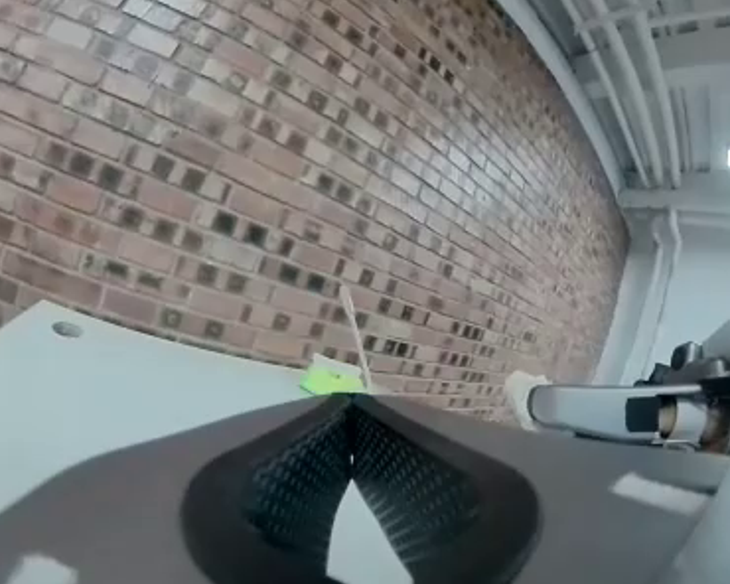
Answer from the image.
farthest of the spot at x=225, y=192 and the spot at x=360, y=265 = the spot at x=360, y=265
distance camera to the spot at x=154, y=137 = 18 inches
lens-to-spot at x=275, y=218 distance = 26 inches
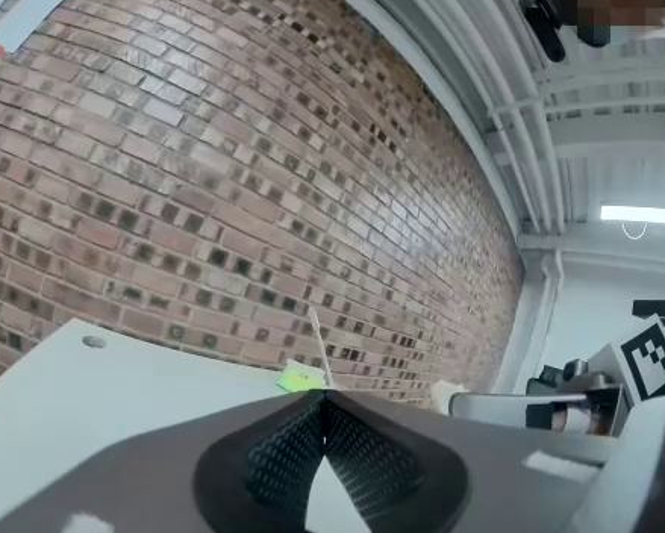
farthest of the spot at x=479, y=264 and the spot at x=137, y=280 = the spot at x=479, y=264
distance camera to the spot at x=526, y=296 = 104 inches
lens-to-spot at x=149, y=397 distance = 12 inches
